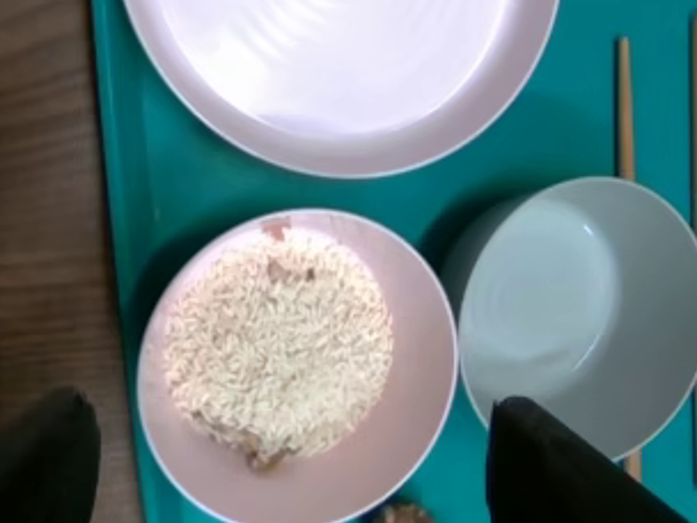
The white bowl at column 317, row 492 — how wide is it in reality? 12.2 cm
